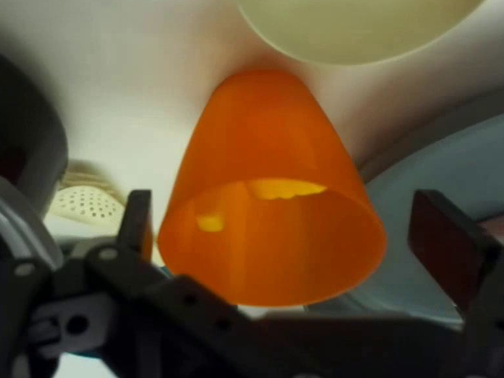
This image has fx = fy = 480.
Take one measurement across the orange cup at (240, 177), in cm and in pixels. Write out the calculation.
True size ≈ 8.9 cm
Opposite edges: (205, 106), (304, 304)
Size in pixels = √((304 - 205)² + (304 - 106)²) = 221 px
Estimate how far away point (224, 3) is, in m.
0.192
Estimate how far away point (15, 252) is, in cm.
16.5
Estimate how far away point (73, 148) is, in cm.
25.4
